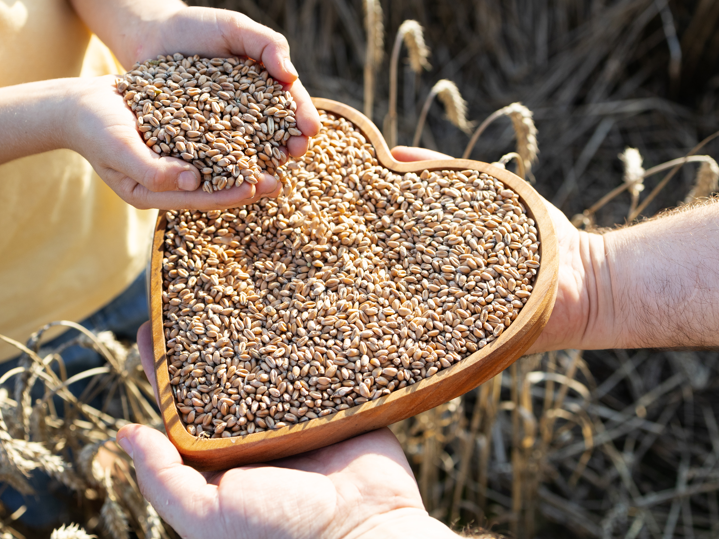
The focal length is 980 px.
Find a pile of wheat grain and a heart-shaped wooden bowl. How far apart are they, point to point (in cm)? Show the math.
Pile of wheat grain: at (339, 286), depth ≈ 56.9 cm
Heart-shaped wooden bowl: at (401, 397), depth ≈ 52.6 cm
Offset in the image plane ≈ 6.3 cm
Depth offset = 56.9 − 52.6 = 4.3 cm
Total distance = √(offset in the image plane² + depth offset²) = √(6.3² + 4.3²) = 7.6 cm
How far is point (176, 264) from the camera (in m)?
0.582
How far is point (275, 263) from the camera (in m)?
0.586
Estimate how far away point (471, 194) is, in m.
0.602
